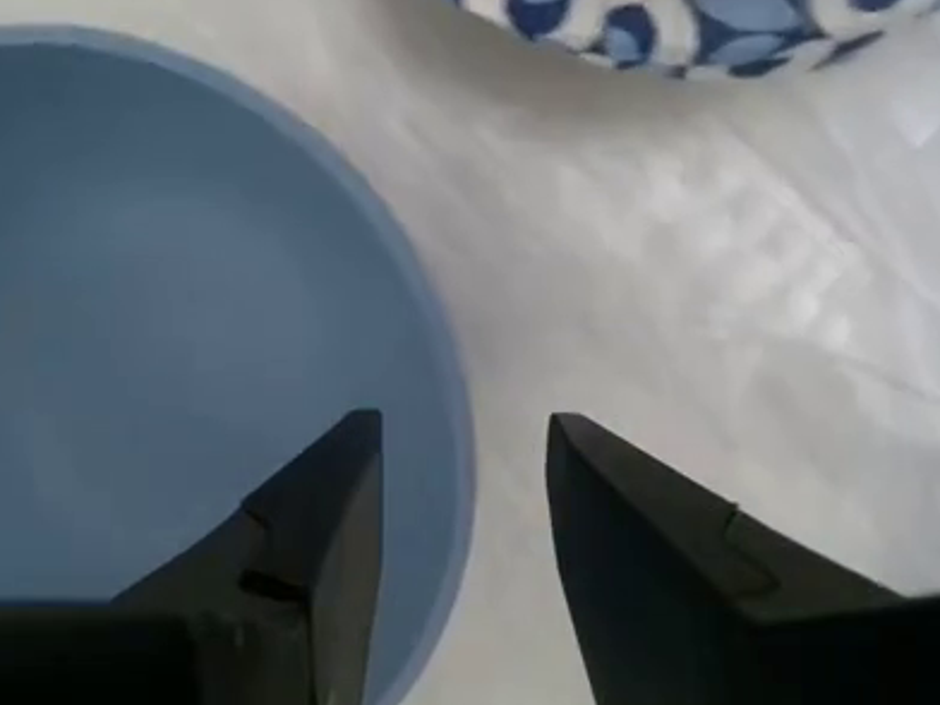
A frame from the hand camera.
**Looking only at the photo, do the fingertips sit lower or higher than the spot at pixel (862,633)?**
The fingertips are higher in the photo.

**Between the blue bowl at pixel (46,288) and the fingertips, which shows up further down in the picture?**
The fingertips are further down in the picture.

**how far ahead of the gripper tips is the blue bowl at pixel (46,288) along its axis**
3.2 inches from the fingertips.

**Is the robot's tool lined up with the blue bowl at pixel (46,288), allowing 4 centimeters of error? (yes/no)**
No

